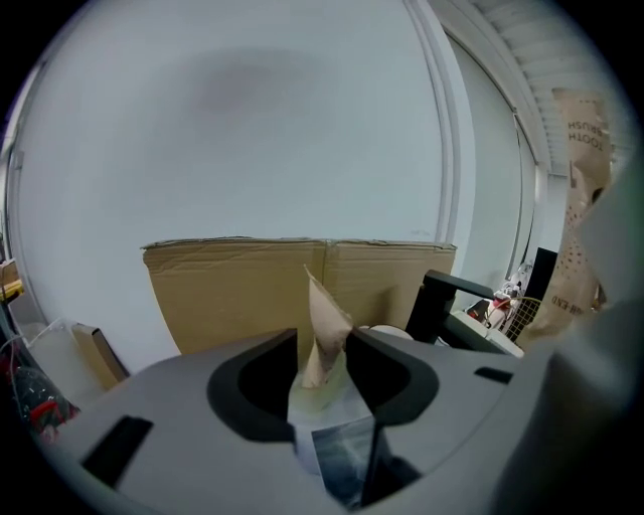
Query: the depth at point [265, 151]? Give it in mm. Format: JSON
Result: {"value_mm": 185}
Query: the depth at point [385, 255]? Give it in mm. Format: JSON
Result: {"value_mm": 247}
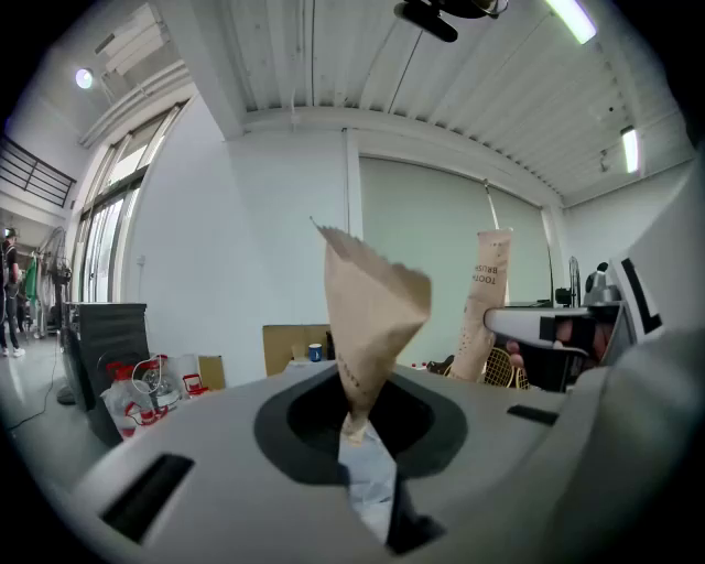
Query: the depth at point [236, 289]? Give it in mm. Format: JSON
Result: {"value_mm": 994}
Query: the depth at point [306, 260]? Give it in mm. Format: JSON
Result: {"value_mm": 1100}
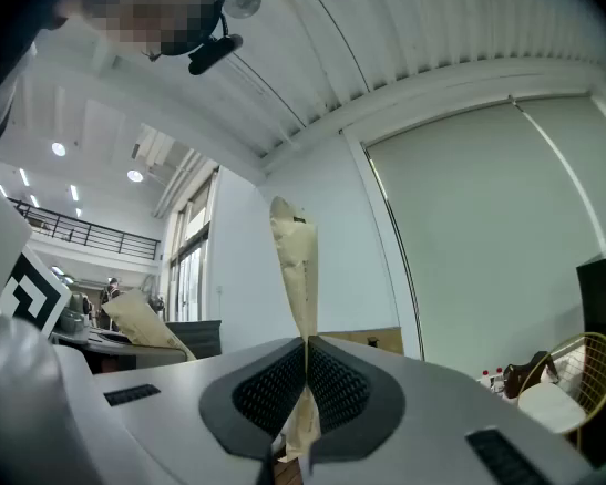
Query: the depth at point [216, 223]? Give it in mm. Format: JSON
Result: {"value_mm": 2445}
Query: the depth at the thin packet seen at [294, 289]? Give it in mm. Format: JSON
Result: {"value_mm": 106}
